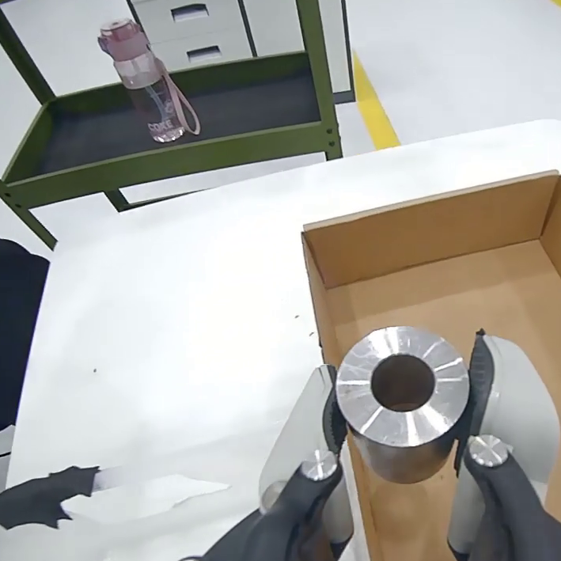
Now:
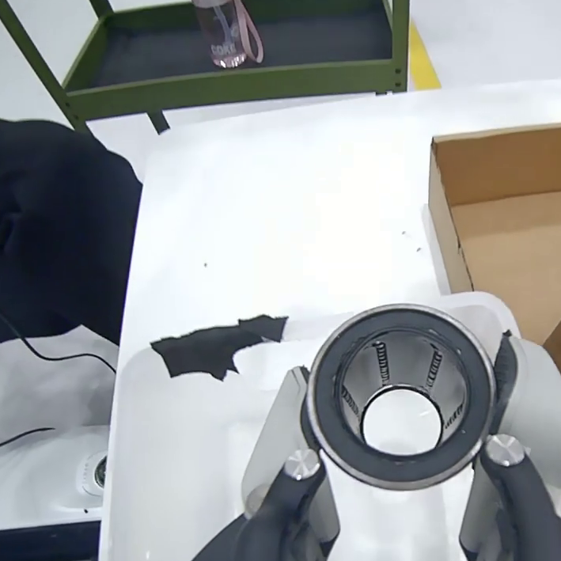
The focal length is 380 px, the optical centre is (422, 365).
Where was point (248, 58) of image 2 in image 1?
[185, 131]
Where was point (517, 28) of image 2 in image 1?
[465, 68]
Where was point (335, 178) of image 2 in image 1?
[230, 264]
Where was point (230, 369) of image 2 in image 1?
[61, 517]
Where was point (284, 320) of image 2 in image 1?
[94, 470]
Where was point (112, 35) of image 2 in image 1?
[57, 119]
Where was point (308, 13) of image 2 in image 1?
[244, 81]
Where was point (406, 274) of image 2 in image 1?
[296, 363]
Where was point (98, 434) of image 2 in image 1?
hidden
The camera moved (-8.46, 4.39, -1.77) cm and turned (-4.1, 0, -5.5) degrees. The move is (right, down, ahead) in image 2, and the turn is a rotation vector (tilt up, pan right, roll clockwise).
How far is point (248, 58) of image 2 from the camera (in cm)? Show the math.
In image 1: (185, 131)
Lens distortion: too large to triangulate
Estimated depth ≈ 74.3 cm
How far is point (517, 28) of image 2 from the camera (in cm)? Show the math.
In image 1: (465, 68)
Lens distortion: too large to triangulate
Estimated depth ≈ 155.2 cm
